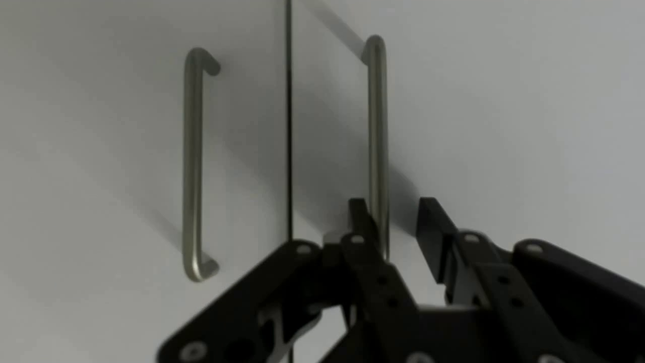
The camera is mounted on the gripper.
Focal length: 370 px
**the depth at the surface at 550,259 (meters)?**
Approx. 0.113 meters

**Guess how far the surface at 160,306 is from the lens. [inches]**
Approx. 7.7 inches

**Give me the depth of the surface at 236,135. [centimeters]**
Approx. 19.5 centimeters

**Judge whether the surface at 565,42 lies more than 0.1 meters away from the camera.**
Yes

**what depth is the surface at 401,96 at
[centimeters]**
Approx. 18.9 centimeters

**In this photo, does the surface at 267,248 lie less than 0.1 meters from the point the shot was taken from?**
No

